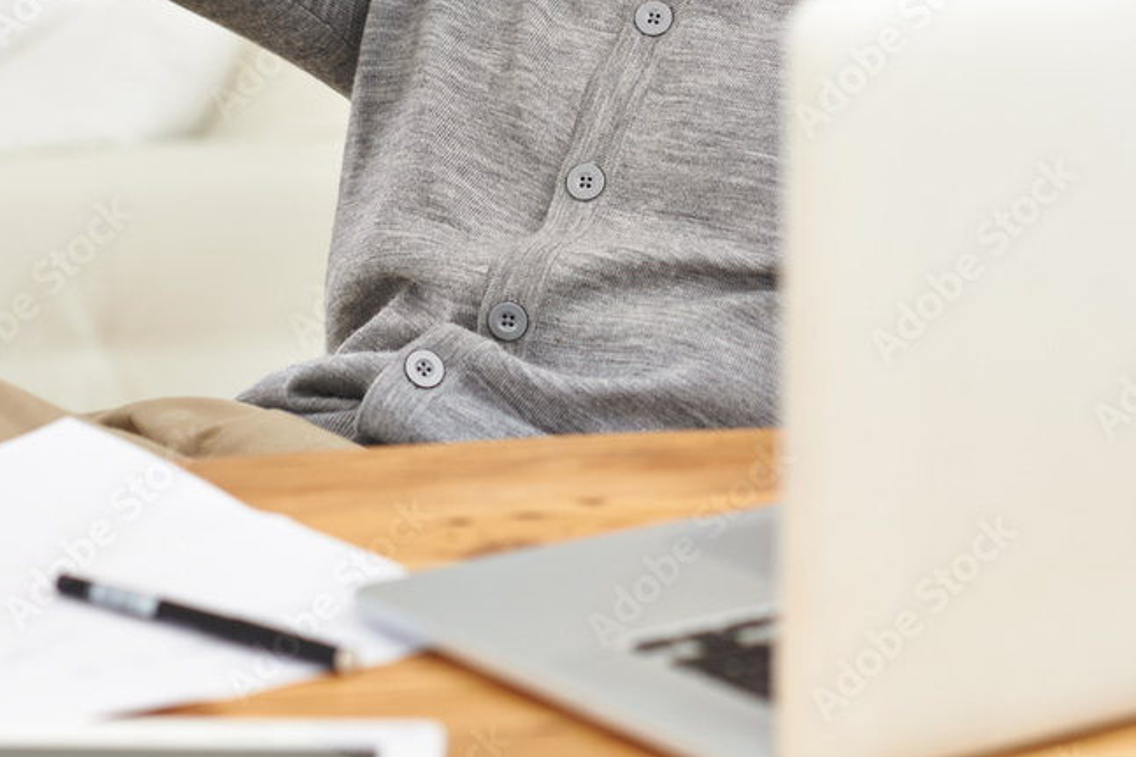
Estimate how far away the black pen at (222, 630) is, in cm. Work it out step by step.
Opposite edges: (54, 582), (353, 663)
Real size parallel to the image plane: about 9.8 cm
Size in the image = sqrt((353 - 54)^2 + (663 - 582)^2) = 310 px
Focal length: about 4210 px
Distance = focal length * real size / size in the image = 4210 * 9.8 / 310 = 133.1 cm
